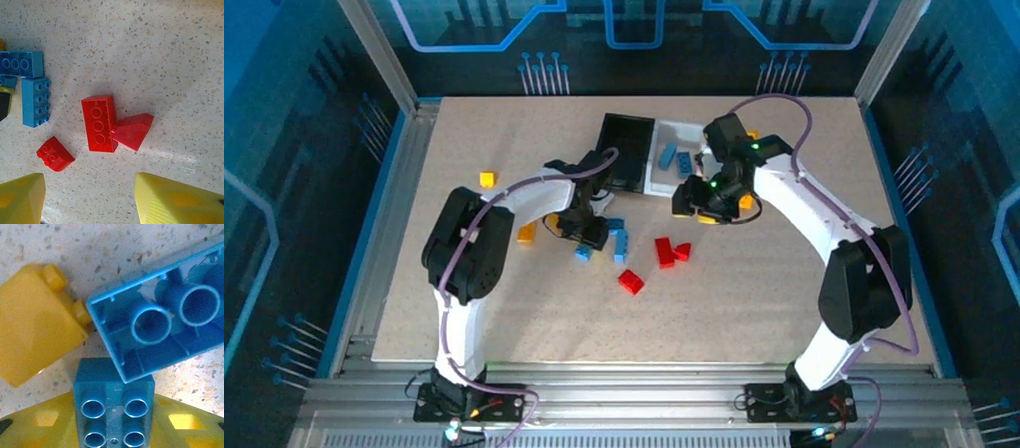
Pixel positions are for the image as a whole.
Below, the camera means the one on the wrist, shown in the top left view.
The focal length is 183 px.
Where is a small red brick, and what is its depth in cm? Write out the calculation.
Location: (55, 154)
Edges: (43, 143), (65, 167)
Size in pixels = sqrt((65 - 43)^2 + (167 - 143)^2) = 33 px
True size ≈ 4.6 cm
Distance from the camera = focal length * true size / size in pixels = 183 * 4.6 / 33 = 25.5 cm
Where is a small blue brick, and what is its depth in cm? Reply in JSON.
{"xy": [3, 80], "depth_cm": 25.4}
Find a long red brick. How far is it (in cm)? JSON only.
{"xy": [98, 124], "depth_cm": 20.8}
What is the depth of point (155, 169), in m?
0.218
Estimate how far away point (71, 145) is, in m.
0.263
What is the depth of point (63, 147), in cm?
26.7
